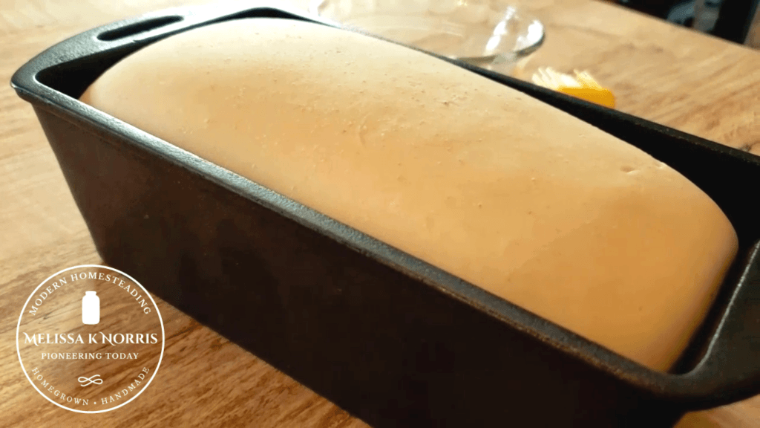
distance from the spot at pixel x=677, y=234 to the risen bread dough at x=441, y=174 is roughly 7 cm
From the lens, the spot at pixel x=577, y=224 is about 24 cm away.
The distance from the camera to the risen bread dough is 26 cm.
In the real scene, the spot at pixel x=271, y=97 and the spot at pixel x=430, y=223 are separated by 7 cm, point to point.
